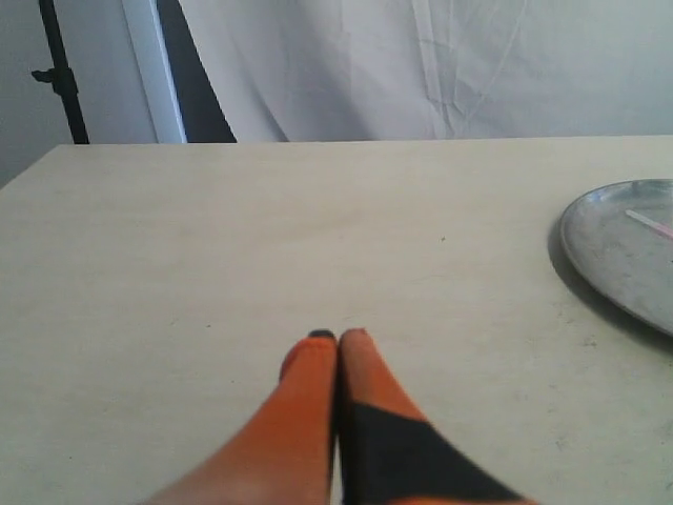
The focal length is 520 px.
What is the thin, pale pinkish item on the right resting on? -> The round metal tray
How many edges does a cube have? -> Twelve
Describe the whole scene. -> A mostly bare, light-coloured table with a few small marks fills most of the view, and a round grey metal tray is partly visible on the right. Orange and black gripper fingers reach in from the bottom. Behind the table hang pale, wrinkled sheets, with a black pole at the upper left.
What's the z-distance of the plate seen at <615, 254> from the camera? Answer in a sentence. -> The plate seen at <615, 254> sits 44.1 cm from the camera.
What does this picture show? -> It shows a pale tabletop seen past orange and black gripper fingers, with part of a round metal tray at the right edge.
